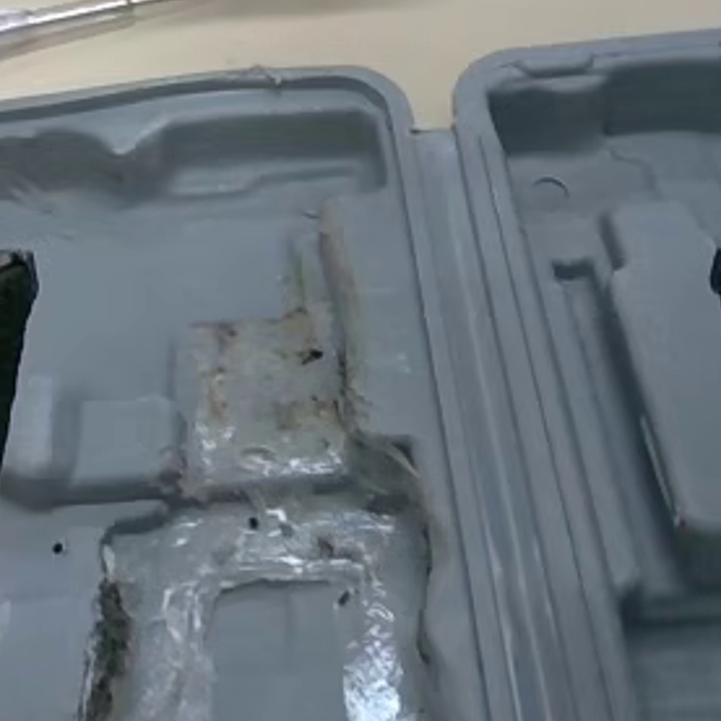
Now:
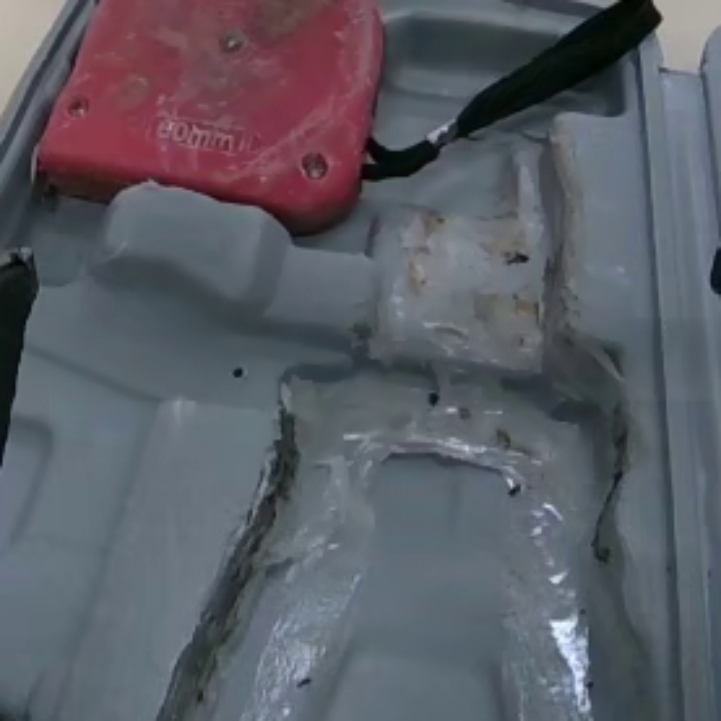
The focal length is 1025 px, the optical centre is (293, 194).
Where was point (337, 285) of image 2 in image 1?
[138, 432]
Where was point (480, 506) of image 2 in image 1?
[314, 622]
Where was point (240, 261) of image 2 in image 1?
[36, 435]
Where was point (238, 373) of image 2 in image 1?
[57, 549]
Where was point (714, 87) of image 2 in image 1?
[465, 140]
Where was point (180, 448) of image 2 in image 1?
[5, 657]
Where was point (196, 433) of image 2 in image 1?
[18, 637]
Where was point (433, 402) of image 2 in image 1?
[253, 526]
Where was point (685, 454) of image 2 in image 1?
[480, 543]
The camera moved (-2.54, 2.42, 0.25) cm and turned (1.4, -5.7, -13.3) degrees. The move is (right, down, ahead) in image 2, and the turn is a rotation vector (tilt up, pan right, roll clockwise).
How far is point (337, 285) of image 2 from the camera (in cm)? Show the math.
Match in image 1: (138, 432)
Lens distortion: small
With the camera's turn undone = (138, 432) rotated by (-1.4, 5.7, 13.3) degrees = (187, 425)
Shift in x = 187 - 337 = -150 px
Pixels from centre = 187 - 293 = -106 px
Depth = (focal length * move right - pixels from centre * move ahead) / shift = (1025 * (-2.54) - (-106) * 0.25) / (-150) = (-2603.5 - (-26.5)) / (-150) = -2577 / (-150) = 17.2 cm
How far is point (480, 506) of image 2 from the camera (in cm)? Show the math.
Match in image 1: (314, 622)
Lens distortion: small
With the camera's turn undone = (314, 622) rotated by (-1.4, 5.7, 13.3) degrees = (313, 658)
Shift in x = 313 - 480 = -167 px
Pixels from centre = 313 - 293 = 20 px
Depth = (focal length * move right - pixels from centre * move ahead) / shift = (1025 * (-2.54) - 20 * 0.25) / (-167) = (-2603.5 - 5) / (-167) = -2608.5 / (-167) = 15.6 cm
